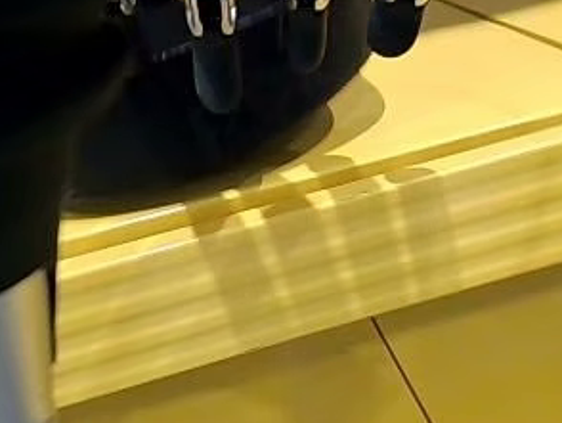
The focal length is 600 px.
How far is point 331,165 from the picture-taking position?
0.17 metres

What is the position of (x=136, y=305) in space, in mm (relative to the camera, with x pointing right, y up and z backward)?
(-39, -25, -167)

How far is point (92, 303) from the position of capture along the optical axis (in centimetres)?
16.4

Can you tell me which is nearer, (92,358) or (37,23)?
(37,23)

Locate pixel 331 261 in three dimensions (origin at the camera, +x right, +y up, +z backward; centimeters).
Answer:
(1.4, -1.4, -17.3)

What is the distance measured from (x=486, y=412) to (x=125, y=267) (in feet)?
0.96

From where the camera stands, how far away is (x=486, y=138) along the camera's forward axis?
175 millimetres

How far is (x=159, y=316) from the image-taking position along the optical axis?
0.17 m

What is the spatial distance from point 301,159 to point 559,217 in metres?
0.08

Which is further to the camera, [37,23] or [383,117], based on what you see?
[383,117]

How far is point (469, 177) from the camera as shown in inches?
6.66

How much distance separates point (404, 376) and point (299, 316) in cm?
25.7

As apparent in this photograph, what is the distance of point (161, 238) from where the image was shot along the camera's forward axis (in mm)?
165

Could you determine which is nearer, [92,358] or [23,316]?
[23,316]

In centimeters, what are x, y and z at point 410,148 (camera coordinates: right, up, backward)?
(3.8, 1.8, -17.4)

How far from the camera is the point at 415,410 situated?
391mm

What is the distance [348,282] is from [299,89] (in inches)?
2.33

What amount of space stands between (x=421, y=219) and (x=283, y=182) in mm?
40

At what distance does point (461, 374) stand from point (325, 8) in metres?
0.30

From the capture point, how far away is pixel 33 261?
65mm

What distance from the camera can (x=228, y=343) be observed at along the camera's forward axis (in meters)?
0.18
